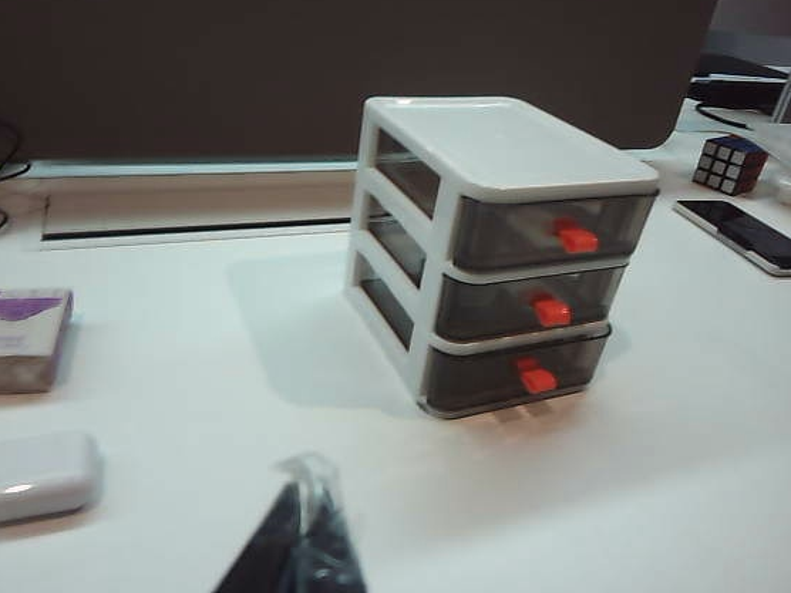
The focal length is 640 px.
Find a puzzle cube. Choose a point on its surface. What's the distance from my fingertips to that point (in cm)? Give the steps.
Where the fingertips would meet: at (307, 512), depth ≈ 9.5 cm
Puzzle cube: at (730, 165), depth ≈ 82.0 cm
Ahead = object depth - fingertip depth = 82.0 - 9.5 = 72.5 cm
Right of the fingertips ≈ 46.4 cm
Down from the fingertips ≈ -14.9 cm
Distance = sqrt(ahead^2 + right^2 + down^2) = sqrt(72.5^2 + 46.4^2 + (-14.9)^2) = 87.4 cm
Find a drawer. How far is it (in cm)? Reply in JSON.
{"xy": [498, 236], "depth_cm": 35.1}
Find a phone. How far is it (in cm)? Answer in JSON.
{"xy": [730, 223], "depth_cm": 71.5}
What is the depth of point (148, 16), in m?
0.597
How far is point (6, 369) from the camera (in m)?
0.378
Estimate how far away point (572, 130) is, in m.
0.439
